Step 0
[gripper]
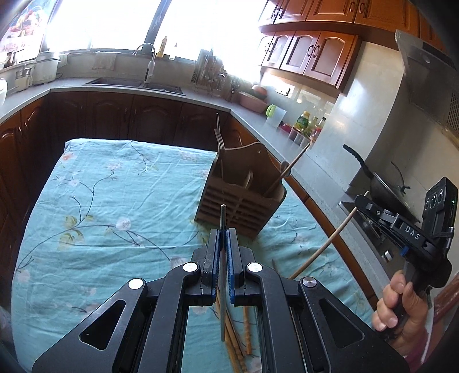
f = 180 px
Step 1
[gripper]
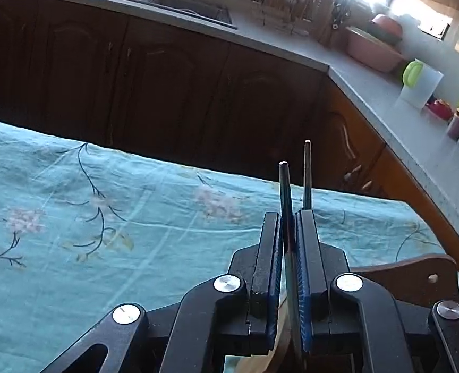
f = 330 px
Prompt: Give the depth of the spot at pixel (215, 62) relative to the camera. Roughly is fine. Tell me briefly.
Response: Roughly 104 centimeters.

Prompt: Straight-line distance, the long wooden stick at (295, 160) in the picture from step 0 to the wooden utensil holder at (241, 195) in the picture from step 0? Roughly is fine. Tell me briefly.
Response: approx 14 centimeters

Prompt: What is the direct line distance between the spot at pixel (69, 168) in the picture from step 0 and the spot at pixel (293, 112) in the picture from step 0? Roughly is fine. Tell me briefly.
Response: About 159 centimeters.

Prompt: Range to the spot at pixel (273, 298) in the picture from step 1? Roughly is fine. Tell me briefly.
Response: Somewhere near 8 centimeters.

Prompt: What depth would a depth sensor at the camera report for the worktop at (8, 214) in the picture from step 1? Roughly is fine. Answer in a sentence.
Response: The camera is 29 centimeters from the worktop at (8, 214) in the picture from step 1.

